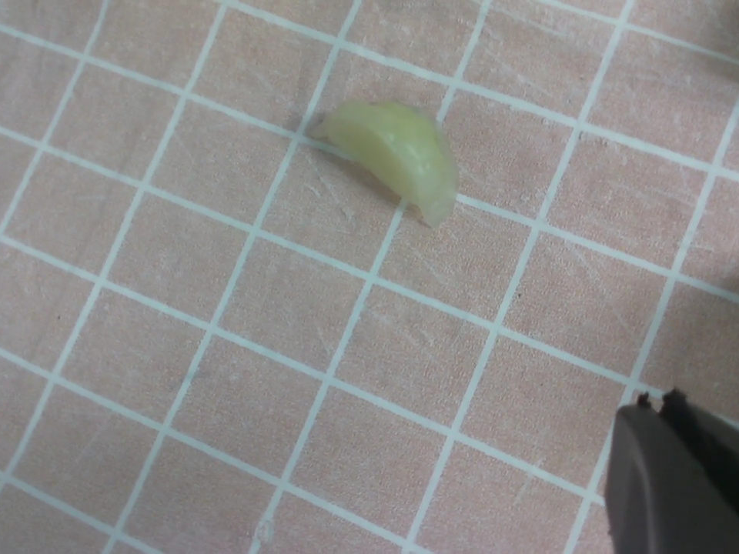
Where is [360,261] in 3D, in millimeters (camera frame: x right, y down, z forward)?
(-3, -6, 260)

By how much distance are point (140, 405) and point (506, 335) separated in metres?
0.138

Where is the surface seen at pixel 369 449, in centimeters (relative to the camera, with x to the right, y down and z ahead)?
(0.0, 6.1, 24.6)

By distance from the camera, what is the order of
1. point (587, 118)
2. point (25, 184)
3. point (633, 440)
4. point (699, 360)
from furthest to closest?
point (25, 184)
point (587, 118)
point (699, 360)
point (633, 440)

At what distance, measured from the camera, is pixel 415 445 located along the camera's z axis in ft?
0.801

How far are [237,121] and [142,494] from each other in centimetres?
14.7

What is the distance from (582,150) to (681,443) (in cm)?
17.9

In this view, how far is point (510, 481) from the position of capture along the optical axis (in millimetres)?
237

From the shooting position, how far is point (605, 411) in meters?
0.236

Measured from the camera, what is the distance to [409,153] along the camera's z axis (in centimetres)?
24.2

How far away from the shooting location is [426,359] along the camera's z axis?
0.818 feet

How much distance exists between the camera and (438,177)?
25.1 centimetres

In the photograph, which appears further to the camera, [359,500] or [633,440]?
[359,500]

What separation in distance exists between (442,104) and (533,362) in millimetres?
103

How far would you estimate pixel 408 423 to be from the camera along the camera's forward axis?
0.246 meters

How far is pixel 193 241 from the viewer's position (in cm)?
27.2

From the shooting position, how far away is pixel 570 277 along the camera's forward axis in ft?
0.811

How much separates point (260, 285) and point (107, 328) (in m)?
0.062

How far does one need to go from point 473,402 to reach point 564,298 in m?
0.049

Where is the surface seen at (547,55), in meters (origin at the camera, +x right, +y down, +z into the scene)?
(0.067, -0.084, 0.265)

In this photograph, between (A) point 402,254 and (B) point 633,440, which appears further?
(A) point 402,254

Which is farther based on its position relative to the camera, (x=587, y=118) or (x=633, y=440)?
(x=587, y=118)

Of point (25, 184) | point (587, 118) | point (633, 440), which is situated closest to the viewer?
point (633, 440)
